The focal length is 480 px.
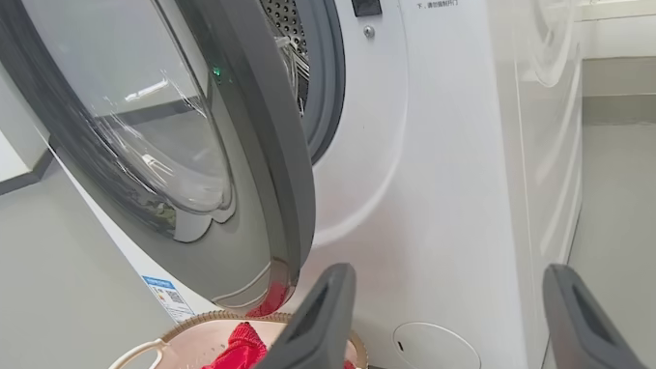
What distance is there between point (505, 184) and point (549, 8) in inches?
7.51

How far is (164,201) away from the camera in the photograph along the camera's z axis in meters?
0.52

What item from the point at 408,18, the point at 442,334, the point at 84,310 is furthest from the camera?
the point at 84,310

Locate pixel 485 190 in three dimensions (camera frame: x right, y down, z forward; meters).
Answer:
(0.119, 0.005, 0.345)

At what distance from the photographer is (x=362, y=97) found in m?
0.38

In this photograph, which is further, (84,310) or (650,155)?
(84,310)

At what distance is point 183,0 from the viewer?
0.22m

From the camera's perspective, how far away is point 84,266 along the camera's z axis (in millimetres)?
1066

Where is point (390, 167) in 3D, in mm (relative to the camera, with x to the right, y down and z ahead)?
(52, -14, 388)

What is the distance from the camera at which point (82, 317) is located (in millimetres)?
920

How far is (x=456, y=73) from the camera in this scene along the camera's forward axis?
0.31 m

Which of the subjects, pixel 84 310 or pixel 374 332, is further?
pixel 84 310

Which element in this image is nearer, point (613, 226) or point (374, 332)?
point (374, 332)

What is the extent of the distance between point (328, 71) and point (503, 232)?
0.615 ft

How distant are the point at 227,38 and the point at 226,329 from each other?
1.491 feet

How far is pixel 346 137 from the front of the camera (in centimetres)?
41.7

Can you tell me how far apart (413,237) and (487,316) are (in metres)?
0.11

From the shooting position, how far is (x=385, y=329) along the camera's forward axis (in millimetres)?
513

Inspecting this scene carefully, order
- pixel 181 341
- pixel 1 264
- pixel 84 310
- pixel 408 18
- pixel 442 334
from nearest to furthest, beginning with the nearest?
pixel 408 18, pixel 442 334, pixel 181 341, pixel 84 310, pixel 1 264

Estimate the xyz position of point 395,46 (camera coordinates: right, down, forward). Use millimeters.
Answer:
(49, -98, 339)

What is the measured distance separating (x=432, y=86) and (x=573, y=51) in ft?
1.02

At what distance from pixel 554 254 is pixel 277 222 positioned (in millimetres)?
361

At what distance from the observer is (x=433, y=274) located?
16.78 inches
